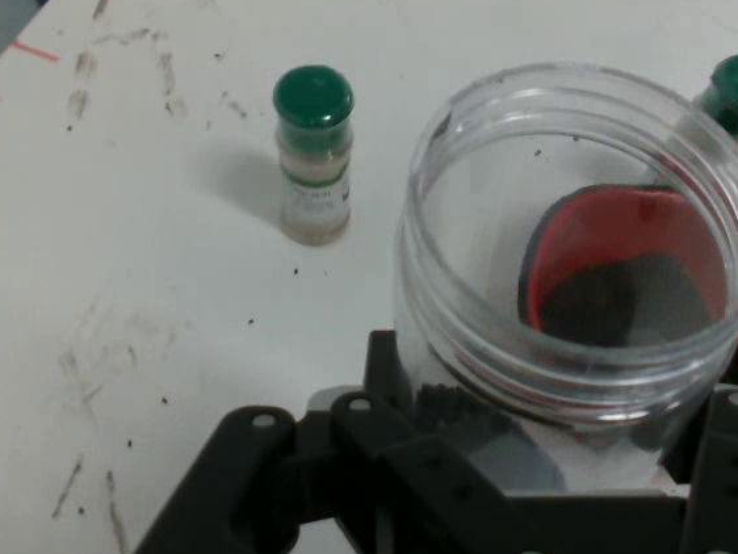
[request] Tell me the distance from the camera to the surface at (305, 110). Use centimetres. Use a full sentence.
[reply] In camera coordinates, the surface at (305, 110) has a depth of 35.9 cm.
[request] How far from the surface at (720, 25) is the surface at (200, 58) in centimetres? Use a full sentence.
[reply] The distance from the surface at (200, 58) to the surface at (720, 25) is 35.4 cm.
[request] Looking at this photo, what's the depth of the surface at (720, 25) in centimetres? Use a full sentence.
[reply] The photo places the surface at (720, 25) at a depth of 55.1 cm.
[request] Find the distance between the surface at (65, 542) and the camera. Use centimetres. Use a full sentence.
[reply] Relative to the camera, the surface at (65, 542) sits at a depth of 36.1 cm.
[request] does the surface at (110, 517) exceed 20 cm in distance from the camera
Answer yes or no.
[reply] Yes.
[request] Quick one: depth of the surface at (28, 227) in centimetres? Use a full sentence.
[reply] From the viewpoint of this photo, the surface at (28, 227) is 43.9 cm away.
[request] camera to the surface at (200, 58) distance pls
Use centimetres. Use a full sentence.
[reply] The scene depth at the surface at (200, 58) is 50.5 cm.
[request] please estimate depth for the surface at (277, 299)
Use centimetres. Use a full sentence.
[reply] Along the camera's viewing axis, the surface at (277, 299) is 42.6 cm out.
